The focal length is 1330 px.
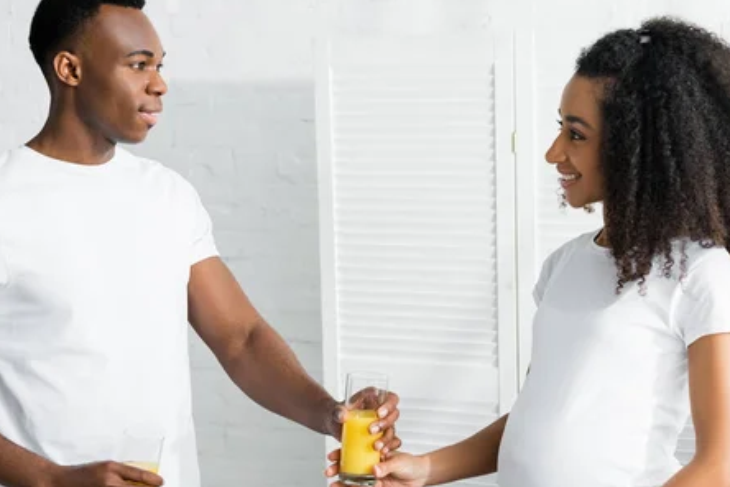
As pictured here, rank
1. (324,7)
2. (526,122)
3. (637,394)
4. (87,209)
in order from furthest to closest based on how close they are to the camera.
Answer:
1. (324,7)
2. (526,122)
3. (87,209)
4. (637,394)

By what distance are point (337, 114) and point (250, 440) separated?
1137mm

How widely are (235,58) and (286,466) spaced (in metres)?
1.14

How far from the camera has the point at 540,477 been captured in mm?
1813

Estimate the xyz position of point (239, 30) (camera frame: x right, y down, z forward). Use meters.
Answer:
(-0.34, -0.58, 3.62)

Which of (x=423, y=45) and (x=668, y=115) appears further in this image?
(x=423, y=45)

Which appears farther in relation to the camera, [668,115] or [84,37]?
[84,37]

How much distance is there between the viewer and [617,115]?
181cm

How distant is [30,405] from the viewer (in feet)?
6.59

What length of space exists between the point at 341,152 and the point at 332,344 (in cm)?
45

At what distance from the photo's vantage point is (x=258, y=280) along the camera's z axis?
3673 millimetres

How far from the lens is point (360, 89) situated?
302 centimetres

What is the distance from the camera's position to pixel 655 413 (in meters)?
1.77

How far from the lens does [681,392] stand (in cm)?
179

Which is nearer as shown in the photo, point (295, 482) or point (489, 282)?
point (489, 282)

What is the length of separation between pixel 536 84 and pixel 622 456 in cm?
128

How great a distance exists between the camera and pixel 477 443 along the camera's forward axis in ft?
6.74

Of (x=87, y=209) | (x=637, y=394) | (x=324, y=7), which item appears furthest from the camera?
(x=324, y=7)

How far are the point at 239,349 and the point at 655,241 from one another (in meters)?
0.89

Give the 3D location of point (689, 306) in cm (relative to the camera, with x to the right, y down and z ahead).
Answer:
(42, 8, 173)

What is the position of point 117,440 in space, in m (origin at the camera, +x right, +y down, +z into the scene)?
(-0.38, 0.30, 2.05)

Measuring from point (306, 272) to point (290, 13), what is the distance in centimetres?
70

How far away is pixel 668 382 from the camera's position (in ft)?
5.81
